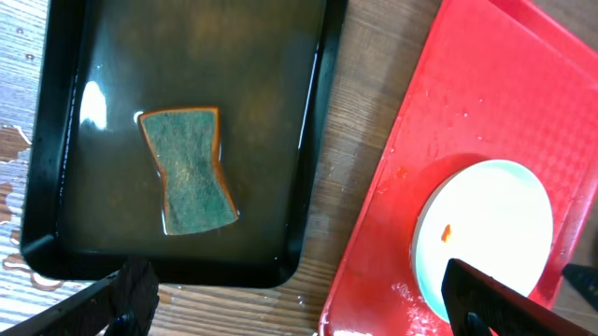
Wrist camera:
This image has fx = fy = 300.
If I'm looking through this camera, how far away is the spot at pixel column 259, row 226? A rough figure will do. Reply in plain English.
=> Roughly 26 centimetres.
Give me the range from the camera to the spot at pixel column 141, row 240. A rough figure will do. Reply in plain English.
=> The depth is 24 centimetres.
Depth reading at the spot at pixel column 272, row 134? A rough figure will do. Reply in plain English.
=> 26 centimetres or so.
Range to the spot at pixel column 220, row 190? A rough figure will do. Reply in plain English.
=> Maybe 23 centimetres.
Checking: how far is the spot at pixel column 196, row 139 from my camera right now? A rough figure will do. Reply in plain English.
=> 22 centimetres or so.
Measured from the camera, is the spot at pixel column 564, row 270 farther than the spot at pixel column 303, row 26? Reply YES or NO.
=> YES.
